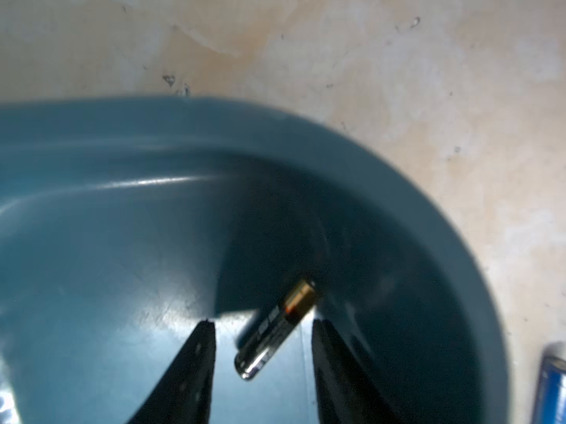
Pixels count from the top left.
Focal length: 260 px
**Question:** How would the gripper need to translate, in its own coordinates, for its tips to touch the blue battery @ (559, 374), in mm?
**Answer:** right: 131 mm, down: 29 mm, forward: 5 mm

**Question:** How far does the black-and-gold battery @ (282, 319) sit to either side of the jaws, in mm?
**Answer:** right: 12 mm

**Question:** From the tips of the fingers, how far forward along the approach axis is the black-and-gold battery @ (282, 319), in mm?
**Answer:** roughly 9 mm

